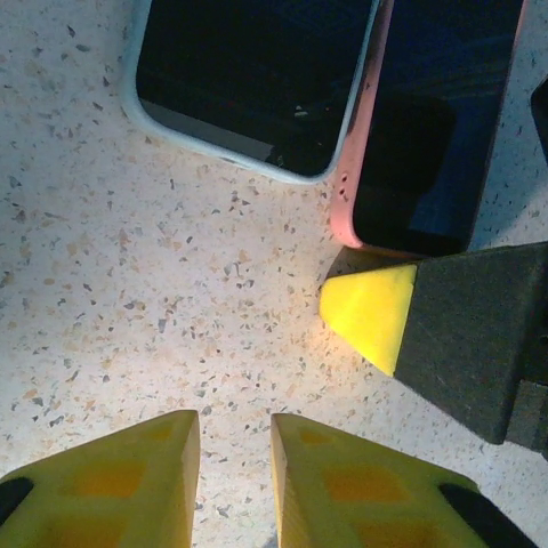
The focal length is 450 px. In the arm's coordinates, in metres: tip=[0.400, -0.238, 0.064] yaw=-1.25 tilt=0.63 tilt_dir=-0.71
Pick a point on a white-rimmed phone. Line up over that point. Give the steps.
White-rimmed phone: pixel (251, 69)
Spot straight below the gripper: (147, 362)
Error right in the image ≈ 0.030 m
Error up in the image ≈ 0.086 m
Image right, in the arm's axes = (cos(yaw), sin(yaw)) = (cos(-1.25), sin(-1.25)) = (0.315, -0.949)
Image up, in the arm's axes = (-sin(yaw), cos(yaw)) = (0.949, 0.315)
Move = error right × image right + error up × image up = 0.030 × (0.315, -0.949) + 0.086 × (0.949, 0.315) = (0.091, -0.001) m
New position = tip + move = (0.400, -0.238) + (0.091, -0.001) = (0.491, -0.239) m
Distance to move = √(0.091² + (-0.001)²) = 0.091 m
Lined up before moving (within 0.02 m)? 0.091 ≥ 0.02, so no
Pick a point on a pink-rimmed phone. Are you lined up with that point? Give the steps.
Pink-rimmed phone: pixel (434, 114)
Spot straight below the gripper: (147, 362)
Error right in the image ≈ 0.108 m
Error up in the image ≈ 0.081 m
Image right, in the arm's axes = (cos(yaw), sin(yaw)) = (cos(-1.25), sin(-1.25)) = (0.315, -0.949)
Image up, in the arm's axes = (-sin(yaw), cos(yaw)) = (0.949, 0.315)
Move = error right × image right + error up × image up = 0.108 × (0.315, -0.949) + 0.081 × (0.949, 0.315) = (0.111, -0.077) m
New position = tip + move = (0.400, -0.238) + (0.111, -0.077) = (0.511, -0.315) m
Distance to move = √(0.111² + (-0.077)²) = 0.135 m
Lined up (within 0.02 m)? 0.135 ≥ 0.02, so no
